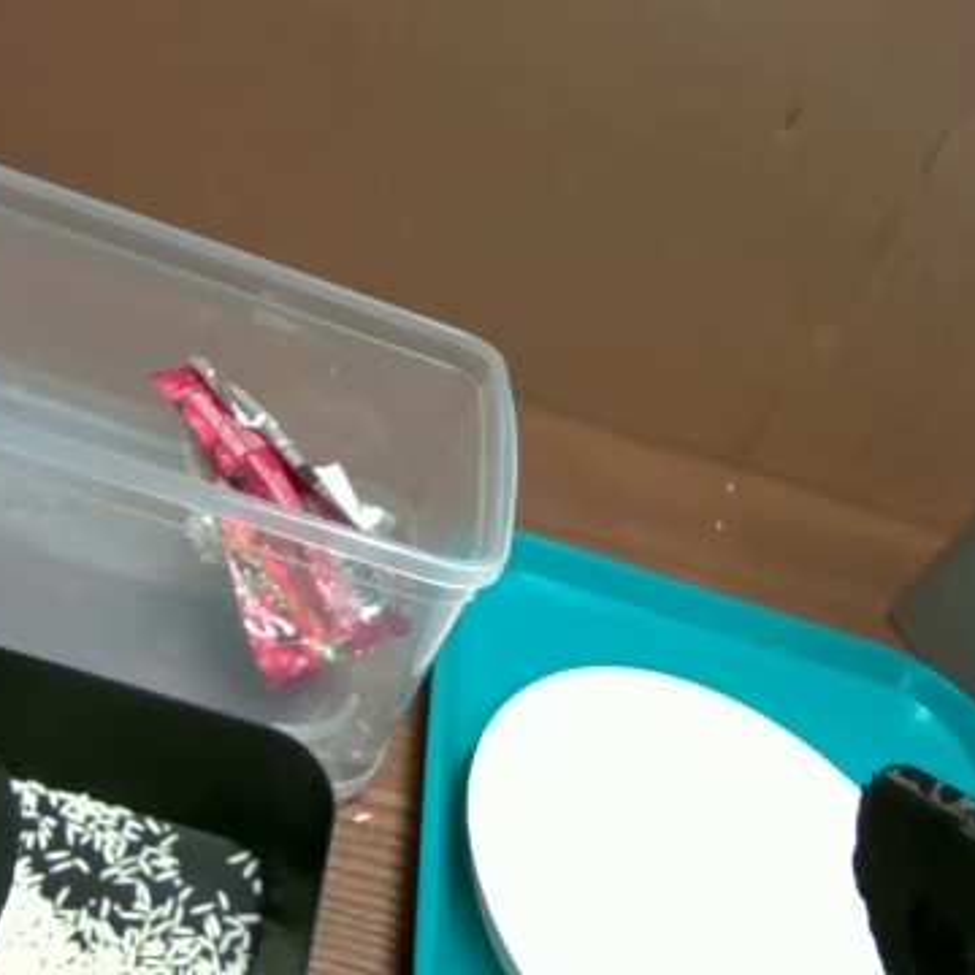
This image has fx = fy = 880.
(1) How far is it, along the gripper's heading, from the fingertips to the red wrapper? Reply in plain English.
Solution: About 14.0 cm along the axis.
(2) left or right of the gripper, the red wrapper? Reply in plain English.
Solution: Easy: left.
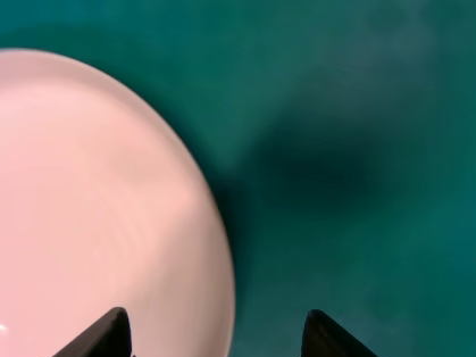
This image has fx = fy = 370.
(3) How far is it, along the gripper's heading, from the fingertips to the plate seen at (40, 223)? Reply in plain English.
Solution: About 7.6 cm along the axis.
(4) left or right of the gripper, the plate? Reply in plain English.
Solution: Easy: left.
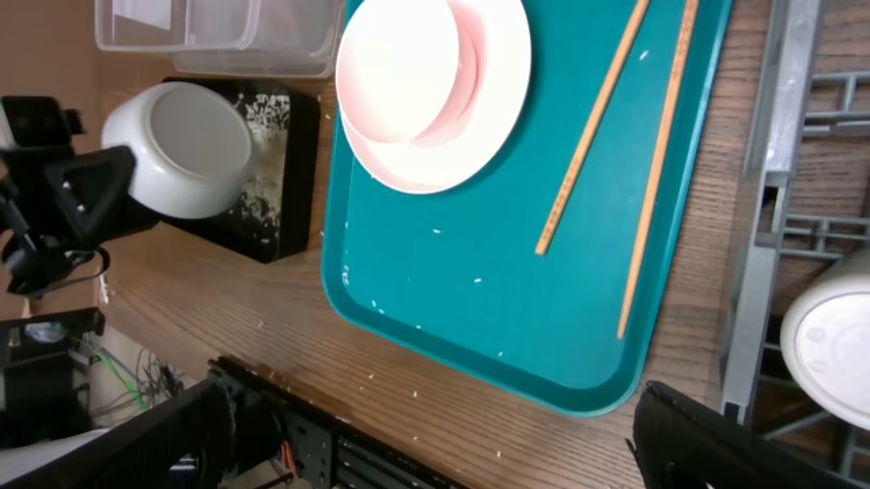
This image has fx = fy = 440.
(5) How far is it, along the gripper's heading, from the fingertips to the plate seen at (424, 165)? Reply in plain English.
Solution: About 28.9 cm along the axis.
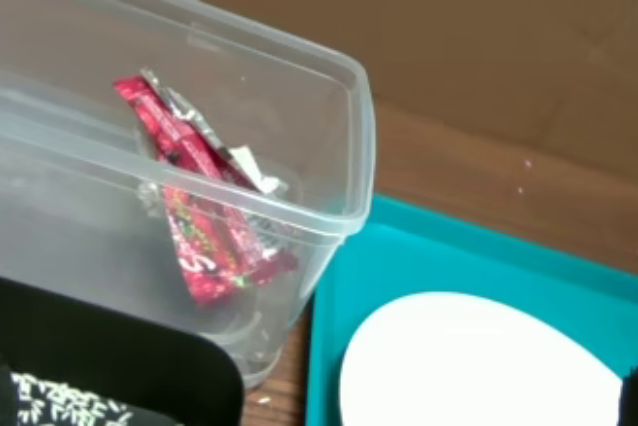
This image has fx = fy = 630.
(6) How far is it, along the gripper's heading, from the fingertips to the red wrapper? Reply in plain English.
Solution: About 13.9 cm along the axis.
